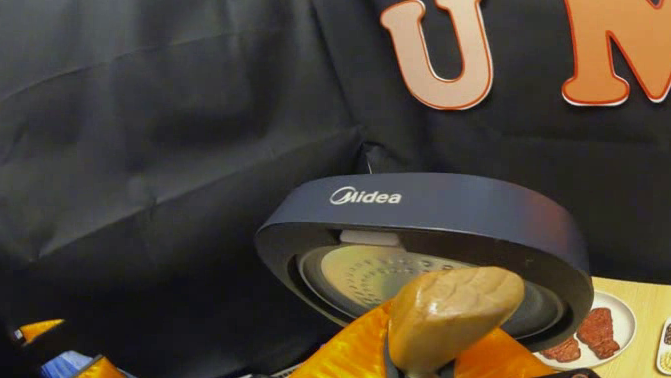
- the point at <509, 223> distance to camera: 4.8 in.
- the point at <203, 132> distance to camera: 37.3 in.
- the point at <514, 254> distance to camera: 4.6 in.
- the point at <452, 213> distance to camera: 5.1 in.
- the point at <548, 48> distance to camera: 15.8 in.
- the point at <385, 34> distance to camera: 28.6 in.
